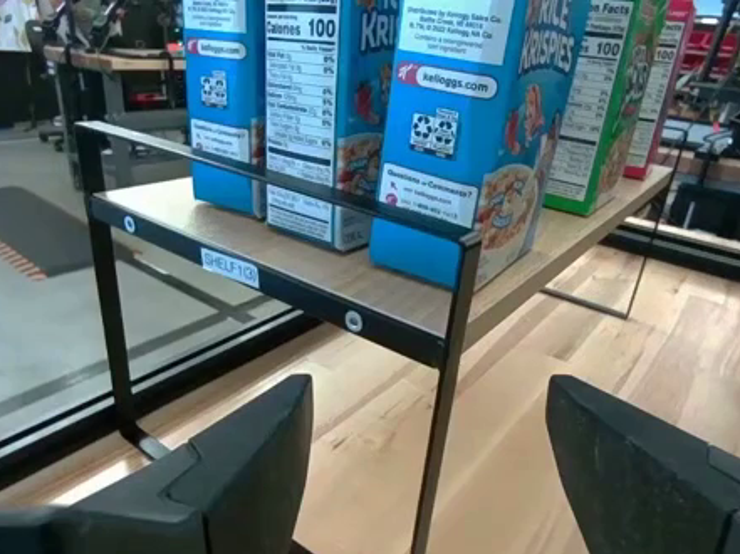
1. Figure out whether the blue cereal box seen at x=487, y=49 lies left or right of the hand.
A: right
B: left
A
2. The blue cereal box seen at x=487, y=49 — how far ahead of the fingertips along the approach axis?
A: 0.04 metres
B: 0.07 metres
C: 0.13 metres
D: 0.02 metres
B
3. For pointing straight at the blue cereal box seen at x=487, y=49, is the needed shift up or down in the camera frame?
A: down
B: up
B
